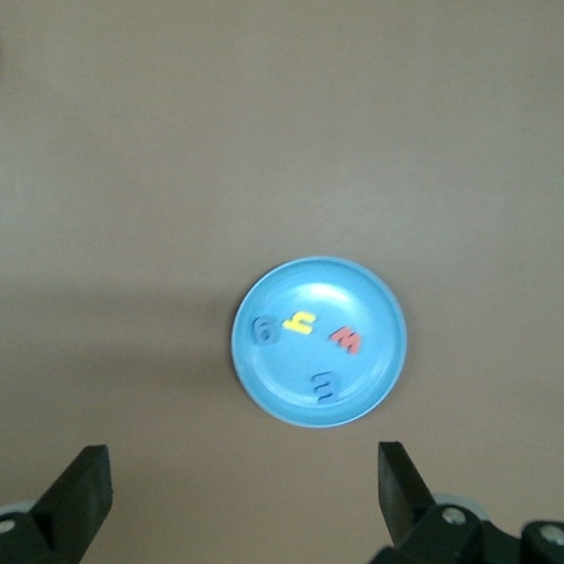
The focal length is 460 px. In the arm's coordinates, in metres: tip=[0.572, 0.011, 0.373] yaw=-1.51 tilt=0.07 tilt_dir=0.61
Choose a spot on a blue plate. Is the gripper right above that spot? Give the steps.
Blue plate: at (317, 335)
Spot straight below the gripper: (274, 317)
Offset right in the picture ≈ 0.050 m
Offset up in the picture ≈ -0.022 m
Picture right, in the arm's axes = (cos(yaw), sin(yaw)) = (cos(-1.51), sin(-1.51)) = (0.061, -0.998)
Picture up, in the arm's axes = (-sin(yaw), cos(yaw)) = (0.998, 0.061)
Move = offset right · picture right + offset up · picture up = 0.050 · (0.061, -0.998) + (-0.022) · (0.998, 0.061) = (-0.019, -0.051) m
Goal = tip + move = (0.572, 0.011) + (-0.019, -0.051) = (0.553, -0.040) m
Length of the move = √((-0.019)² + (-0.051)²) = 0.054 m
Lined up (within 0.02 m)? 0.054 ≥ 0.02, so no
